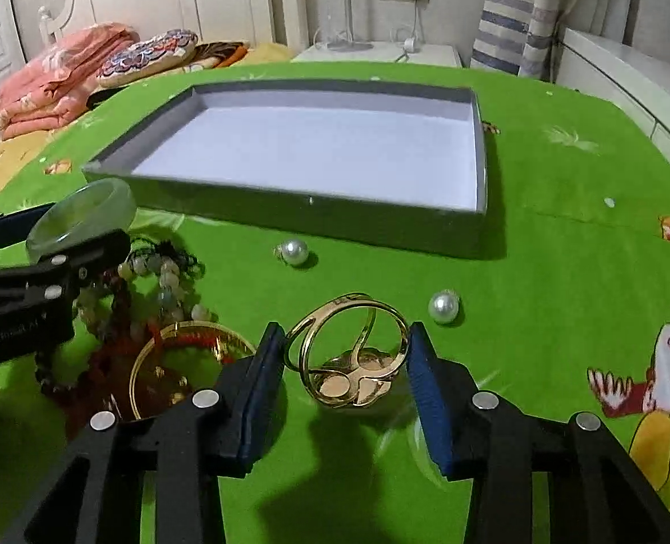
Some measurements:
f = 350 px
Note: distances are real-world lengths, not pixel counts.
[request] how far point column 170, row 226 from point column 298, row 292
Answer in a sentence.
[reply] The 3D distance between point column 170, row 226 and point column 298, row 292 comes to 10.7 centimeters.
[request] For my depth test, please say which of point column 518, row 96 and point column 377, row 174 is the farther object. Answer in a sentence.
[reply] Of point column 518, row 96 and point column 377, row 174, the more distant from the viewpoint is point column 518, row 96.
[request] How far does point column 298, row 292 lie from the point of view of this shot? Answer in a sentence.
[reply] The distance between the lens and point column 298, row 292 is 17.1 centimeters.
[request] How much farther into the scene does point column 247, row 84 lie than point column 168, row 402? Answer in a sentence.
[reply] Relative to the camera, point column 247, row 84 is deeper than point column 168, row 402 by 18.1 centimeters.
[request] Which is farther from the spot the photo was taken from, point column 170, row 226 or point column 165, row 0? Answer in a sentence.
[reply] Between point column 170, row 226 and point column 165, row 0, the greater distance from the camera belongs to point column 165, row 0.
